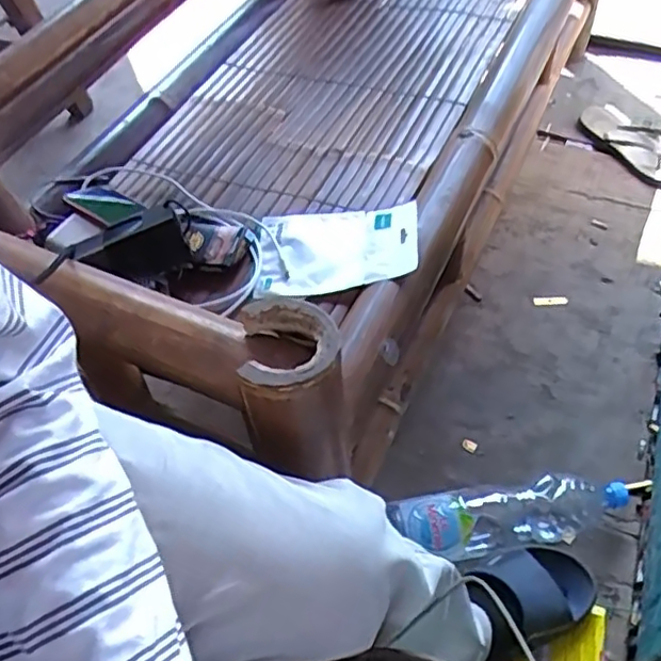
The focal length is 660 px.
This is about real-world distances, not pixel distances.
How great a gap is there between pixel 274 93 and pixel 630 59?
103.6cm

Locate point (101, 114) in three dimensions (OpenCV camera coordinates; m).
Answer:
(-0.533, -0.503, 1.538)

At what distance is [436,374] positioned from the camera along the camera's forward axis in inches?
42.06

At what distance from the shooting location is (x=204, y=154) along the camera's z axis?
0.958m

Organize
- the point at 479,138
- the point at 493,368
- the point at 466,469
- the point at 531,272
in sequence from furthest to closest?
the point at 531,272
the point at 493,368
the point at 466,469
the point at 479,138

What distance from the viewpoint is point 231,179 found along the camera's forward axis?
2.948 feet

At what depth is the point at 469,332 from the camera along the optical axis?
1121mm

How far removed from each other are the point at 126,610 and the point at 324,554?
0.129 m

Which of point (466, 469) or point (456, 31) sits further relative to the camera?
point (456, 31)

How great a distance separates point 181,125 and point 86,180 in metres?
0.195

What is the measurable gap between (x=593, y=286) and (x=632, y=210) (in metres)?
0.221

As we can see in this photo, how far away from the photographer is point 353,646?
44.4 centimetres

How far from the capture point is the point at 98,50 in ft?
3.551

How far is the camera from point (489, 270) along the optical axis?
3.998 feet

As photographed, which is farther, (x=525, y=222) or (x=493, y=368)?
(x=525, y=222)

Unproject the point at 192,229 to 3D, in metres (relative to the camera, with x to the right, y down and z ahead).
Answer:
(-0.167, -0.122, 0.798)

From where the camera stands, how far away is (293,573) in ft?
1.319

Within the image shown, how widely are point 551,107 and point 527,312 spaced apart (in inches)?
31.85

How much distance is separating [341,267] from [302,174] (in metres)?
0.204

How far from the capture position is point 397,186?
864 millimetres

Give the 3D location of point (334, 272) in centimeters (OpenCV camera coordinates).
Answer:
(0.4, -6.5, 73.6)

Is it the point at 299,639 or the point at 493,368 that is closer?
the point at 299,639

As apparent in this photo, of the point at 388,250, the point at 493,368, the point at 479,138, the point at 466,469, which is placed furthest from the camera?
the point at 493,368
